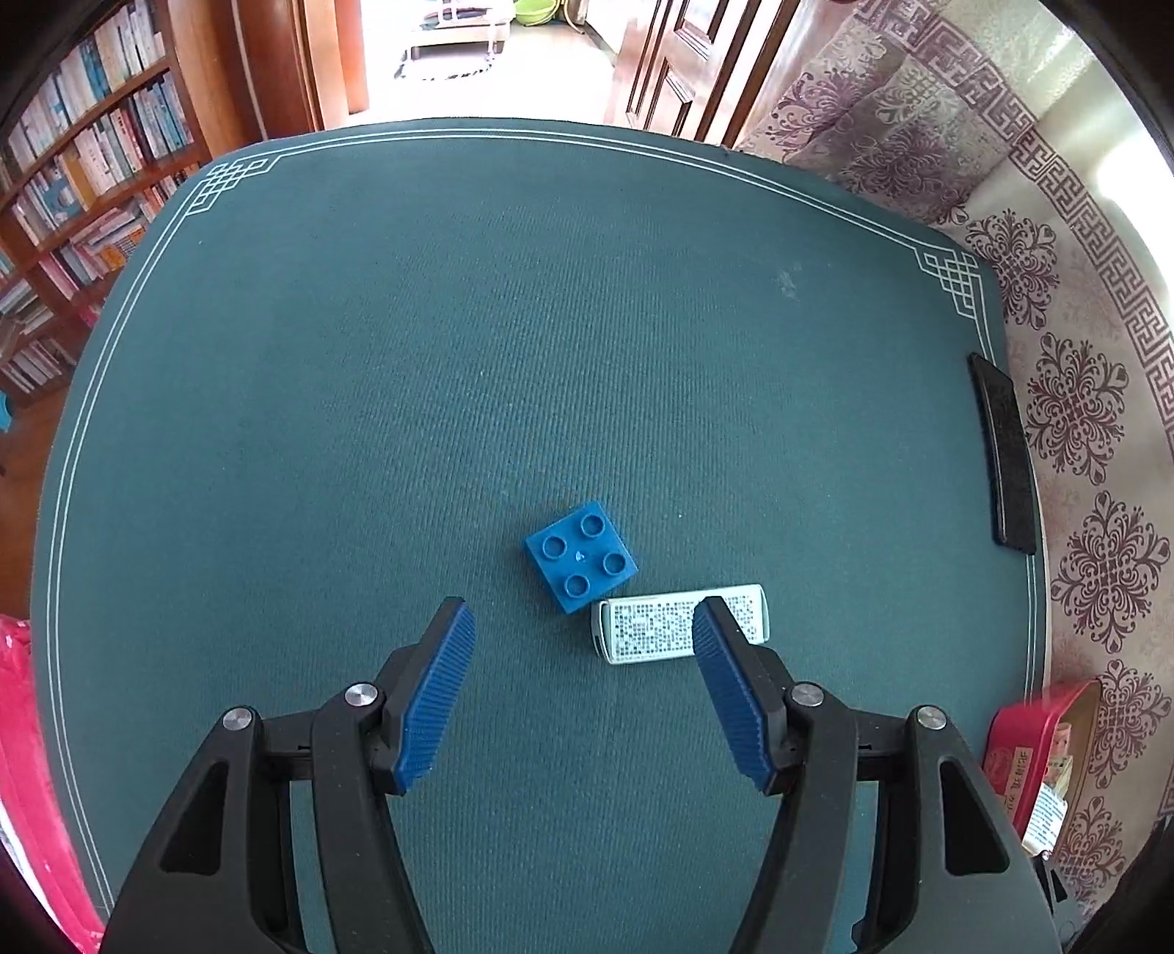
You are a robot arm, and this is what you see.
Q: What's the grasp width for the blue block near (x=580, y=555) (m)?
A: I'd estimate 0.030 meters.
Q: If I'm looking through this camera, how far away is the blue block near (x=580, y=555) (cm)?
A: Approximately 15.8 centimeters.
